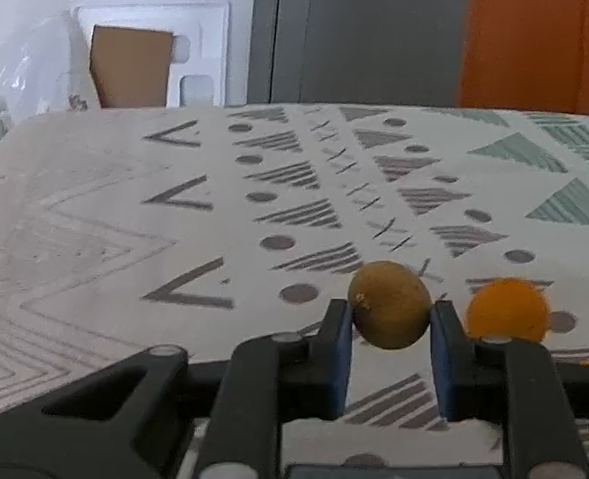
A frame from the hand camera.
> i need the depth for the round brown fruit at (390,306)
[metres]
roughly 0.138 m
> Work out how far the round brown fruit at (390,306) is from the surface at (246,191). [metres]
roughly 0.219 m
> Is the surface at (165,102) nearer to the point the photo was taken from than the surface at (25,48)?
no
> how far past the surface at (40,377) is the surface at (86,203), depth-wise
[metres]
roughly 0.109 m
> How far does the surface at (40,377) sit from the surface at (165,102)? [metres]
roughly 1.471 m
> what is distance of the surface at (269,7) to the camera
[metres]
roughly 1.521 m
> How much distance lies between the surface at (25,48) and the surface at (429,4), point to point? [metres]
roughly 1.194 m
